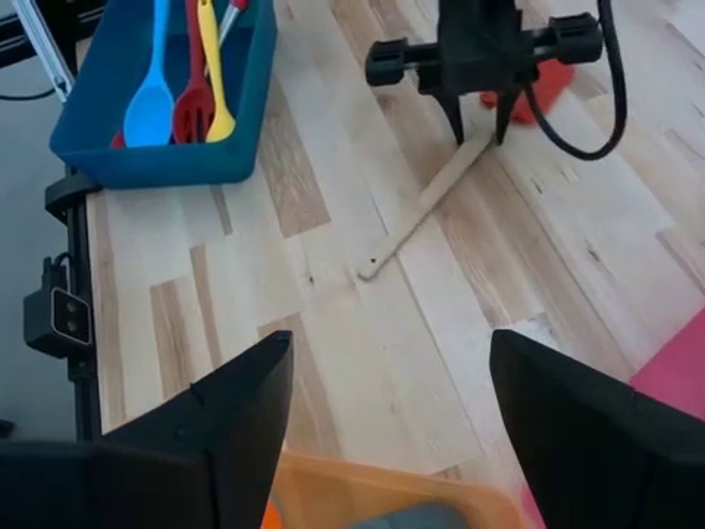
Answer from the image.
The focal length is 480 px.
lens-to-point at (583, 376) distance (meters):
0.079
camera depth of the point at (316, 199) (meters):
0.447
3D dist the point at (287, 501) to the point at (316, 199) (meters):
0.256
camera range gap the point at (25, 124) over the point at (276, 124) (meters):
1.315
